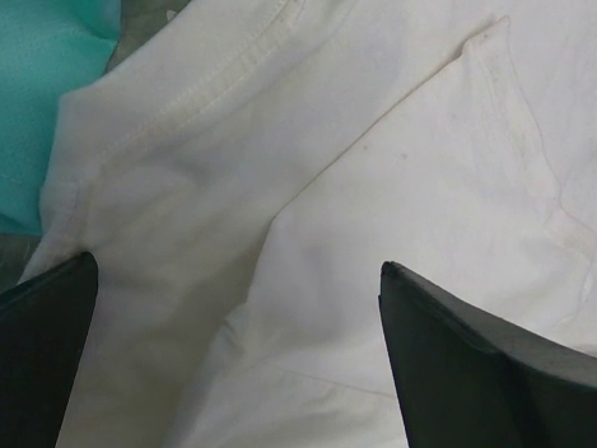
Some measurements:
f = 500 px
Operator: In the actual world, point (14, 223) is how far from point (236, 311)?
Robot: Approximately 8 cm
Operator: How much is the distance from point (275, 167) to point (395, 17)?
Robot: Approximately 8 cm
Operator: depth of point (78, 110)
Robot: Approximately 13 cm
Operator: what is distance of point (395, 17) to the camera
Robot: Approximately 21 cm
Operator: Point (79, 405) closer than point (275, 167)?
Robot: Yes
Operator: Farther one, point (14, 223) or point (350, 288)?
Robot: Point (350, 288)
